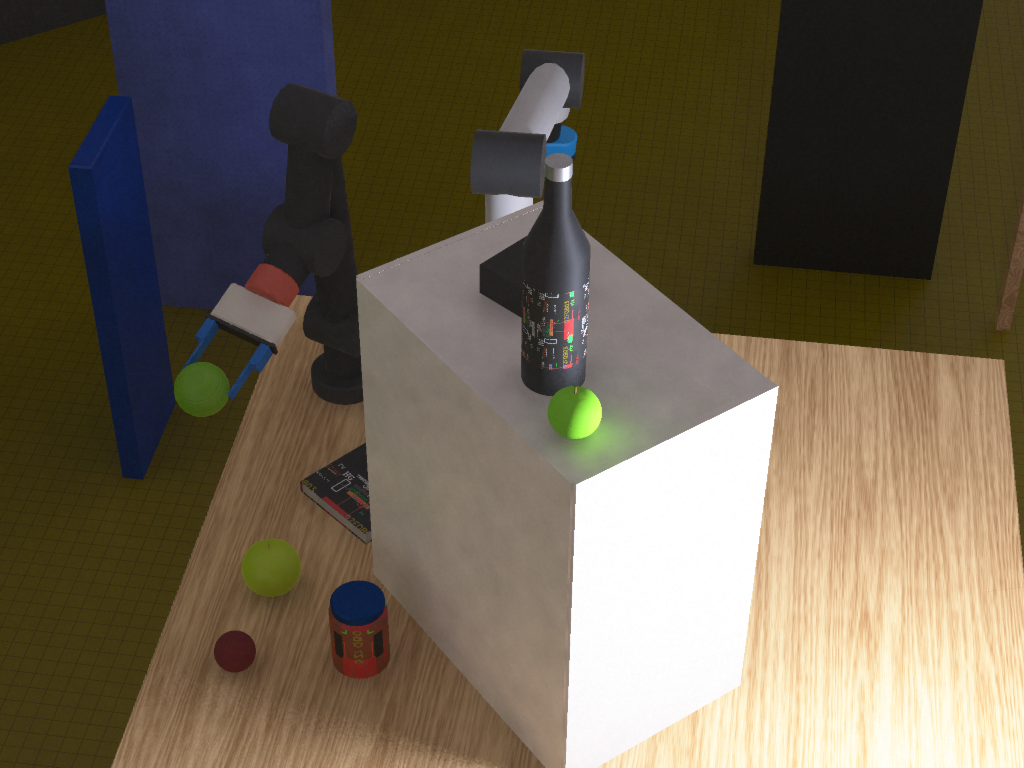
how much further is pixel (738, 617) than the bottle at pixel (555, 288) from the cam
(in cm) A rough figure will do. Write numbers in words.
Thirty-six centimetres.
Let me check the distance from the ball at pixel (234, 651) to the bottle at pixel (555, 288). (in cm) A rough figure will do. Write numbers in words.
Seventy-six centimetres.
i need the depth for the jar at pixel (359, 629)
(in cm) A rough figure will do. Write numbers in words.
Two hundred forty-eight centimetres.
